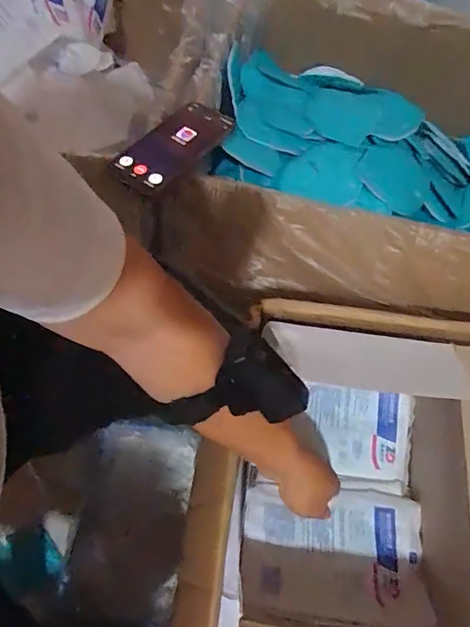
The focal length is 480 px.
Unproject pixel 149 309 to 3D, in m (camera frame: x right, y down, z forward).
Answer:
(-0.052, -0.002, 0.291)

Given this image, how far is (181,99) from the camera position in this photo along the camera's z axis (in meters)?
0.600

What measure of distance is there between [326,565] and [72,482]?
1.945 feet

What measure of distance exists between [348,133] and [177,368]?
1.637ft

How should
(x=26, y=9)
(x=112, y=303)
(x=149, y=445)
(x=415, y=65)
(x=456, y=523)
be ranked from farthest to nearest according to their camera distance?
(x=149, y=445), (x=415, y=65), (x=26, y=9), (x=456, y=523), (x=112, y=303)

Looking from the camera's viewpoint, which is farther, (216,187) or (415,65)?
(415,65)

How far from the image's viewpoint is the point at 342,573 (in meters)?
0.492

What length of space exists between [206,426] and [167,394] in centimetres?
4.3

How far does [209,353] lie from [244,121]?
19.30 inches

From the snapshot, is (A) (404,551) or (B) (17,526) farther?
(B) (17,526)

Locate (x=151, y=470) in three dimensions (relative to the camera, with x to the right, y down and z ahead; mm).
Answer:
(-159, 301, 916)

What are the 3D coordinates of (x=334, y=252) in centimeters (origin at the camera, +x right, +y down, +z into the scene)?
(11.8, -7.3, 56.4)

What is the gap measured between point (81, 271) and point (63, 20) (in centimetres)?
54.5

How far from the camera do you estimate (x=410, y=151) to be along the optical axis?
0.694 metres

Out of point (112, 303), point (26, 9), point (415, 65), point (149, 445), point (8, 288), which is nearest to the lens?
point (8, 288)

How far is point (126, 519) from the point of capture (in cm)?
89.3

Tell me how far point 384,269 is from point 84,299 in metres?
0.403

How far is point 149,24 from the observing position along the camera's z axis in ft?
2.618

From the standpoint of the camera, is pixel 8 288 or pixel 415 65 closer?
pixel 8 288

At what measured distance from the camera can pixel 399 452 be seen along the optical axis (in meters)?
0.563

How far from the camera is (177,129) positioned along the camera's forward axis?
574 mm

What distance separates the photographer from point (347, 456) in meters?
0.561

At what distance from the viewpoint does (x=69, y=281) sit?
258mm
